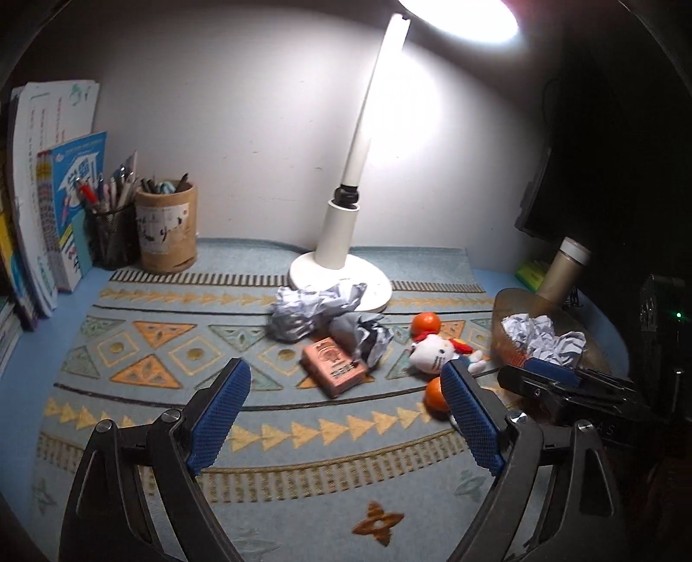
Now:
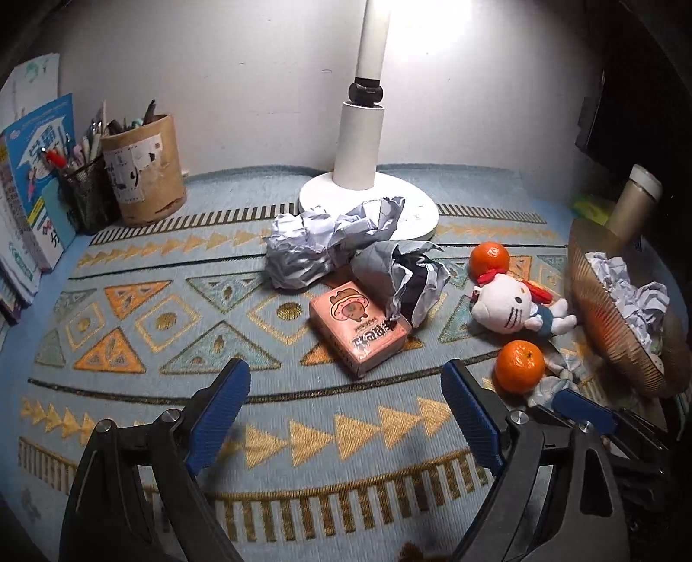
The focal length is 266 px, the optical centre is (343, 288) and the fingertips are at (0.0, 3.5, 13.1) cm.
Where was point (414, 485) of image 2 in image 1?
[373, 463]
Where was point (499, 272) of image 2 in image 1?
[431, 333]
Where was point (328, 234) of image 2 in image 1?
[314, 305]
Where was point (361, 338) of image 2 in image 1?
[335, 372]
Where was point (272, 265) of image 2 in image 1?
[276, 323]
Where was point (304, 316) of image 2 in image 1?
[297, 358]
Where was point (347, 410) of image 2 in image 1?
[327, 416]
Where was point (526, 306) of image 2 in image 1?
[448, 355]
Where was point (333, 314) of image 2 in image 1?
[318, 357]
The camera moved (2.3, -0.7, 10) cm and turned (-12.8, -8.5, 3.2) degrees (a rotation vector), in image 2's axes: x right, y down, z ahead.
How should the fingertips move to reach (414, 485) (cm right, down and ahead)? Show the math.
Match in image 1: (373, 463)
Lens distortion: significant, but it mostly cancels in the depth
Corrected for the turn = (373, 463) rotated by (12.8, 8.5, -3.2) degrees = (416, 388)
Parallax in y = 388 - 485 = -97 px
Pixels from centre = 388 - 288 = 100 px
Depth = (focal length * move down - pixels from centre * move ahead) / parallax = (266 * (-0.7) - 100 * 10) / (-97) = (-186.2 - 1000) / (-97) = -1186.2 / (-97) = 12.2 cm
Right of the camera ~ 4.3 cm
Down from the camera ~ 11.7 cm
Offset = (right, down, depth) - fingertips = (4.3, 11.7, 12.2) - (0.0, 3.5, 13.1) = (4.3, 8.2, -0.9) cm
Would closing now pinch that exact spot? no
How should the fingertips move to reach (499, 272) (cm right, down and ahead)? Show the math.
Match in image 1: (431, 333)
Lens distortion: too large to triangulate
Depth by eye ~ 19.6 cm
Right of the camera ~ 13.1 cm
Down from the camera ~ -1.4 cm
Offset = (right, down, depth) - fingertips = (13.1, -1.4, 19.6) - (0.0, 3.5, 13.1) = (13.1, -4.9, 6.5) cm
Would closing now pinch that exact spot? no
